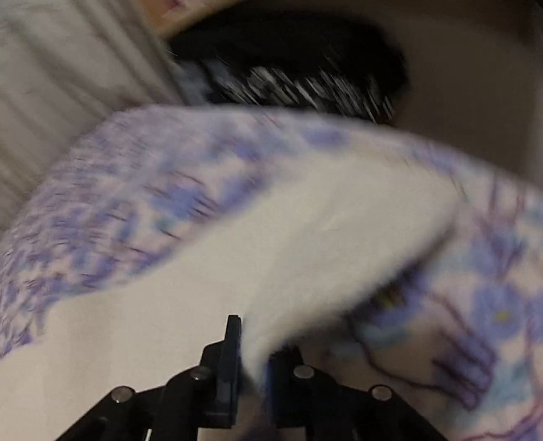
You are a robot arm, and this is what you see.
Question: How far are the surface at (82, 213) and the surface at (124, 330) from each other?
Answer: 32.3 centimetres

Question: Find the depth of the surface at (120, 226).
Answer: 29.0 centimetres

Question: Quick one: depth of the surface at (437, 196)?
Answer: 16.8 centimetres

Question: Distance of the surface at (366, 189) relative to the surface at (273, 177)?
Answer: 9.1 centimetres

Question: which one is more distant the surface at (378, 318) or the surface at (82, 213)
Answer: the surface at (82, 213)

